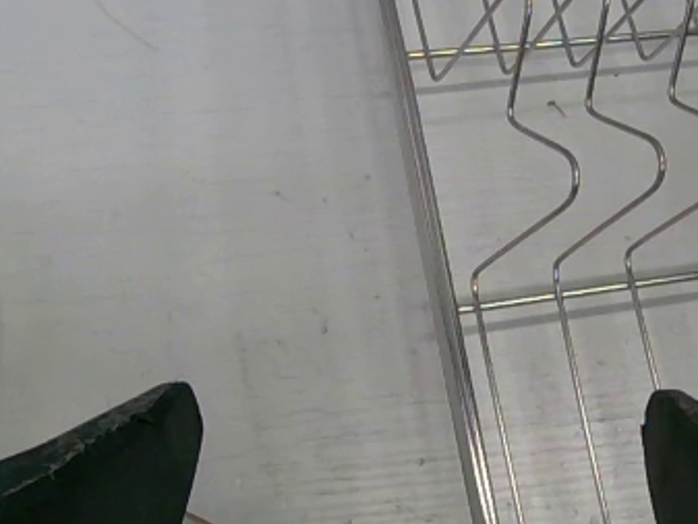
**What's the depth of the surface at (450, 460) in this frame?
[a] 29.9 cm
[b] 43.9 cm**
a

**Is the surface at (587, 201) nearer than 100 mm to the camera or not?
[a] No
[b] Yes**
a

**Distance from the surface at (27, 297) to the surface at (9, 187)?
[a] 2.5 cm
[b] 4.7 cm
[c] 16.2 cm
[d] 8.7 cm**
b

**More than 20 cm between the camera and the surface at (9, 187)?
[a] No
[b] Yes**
b

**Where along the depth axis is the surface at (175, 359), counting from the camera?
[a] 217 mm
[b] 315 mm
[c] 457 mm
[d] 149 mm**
b

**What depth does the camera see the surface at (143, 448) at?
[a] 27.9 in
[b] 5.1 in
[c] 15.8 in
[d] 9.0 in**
b

